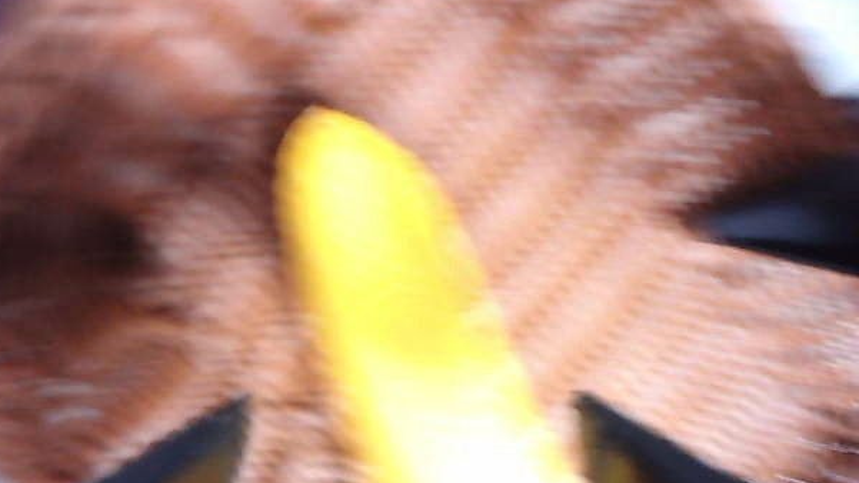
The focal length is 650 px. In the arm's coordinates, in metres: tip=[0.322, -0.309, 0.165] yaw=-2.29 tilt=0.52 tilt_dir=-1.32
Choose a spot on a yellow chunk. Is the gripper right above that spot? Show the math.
Yellow chunk: at (416, 399)
Going straight down, the gripper lands at: (363, 395)
Offset right in the image ~ 0.014 m
Offset up in the image ~ -0.001 m
Image right, in the arm's axes = (cos(yaw), sin(yaw)) = (cos(-2.29), sin(-2.29)) = (-0.659, -0.752)
Image up, in the arm's axes = (-sin(yaw), cos(yaw)) = (0.752, -0.659)
Move = offset right * image right + offset up * image up = 0.014 * (-0.659, -0.752) + (-0.001) * (0.752, -0.659) = (-0.010, -0.010) m
Target = tip + move = (0.322, -0.309) + (-0.010, -0.010) = (0.312, -0.319) m
Length of the move = sqrt((-0.010)**2 + (-0.010)**2) = 0.014 m
Lined up (within 0.02 m)? 0.014 < 0.02, so yes
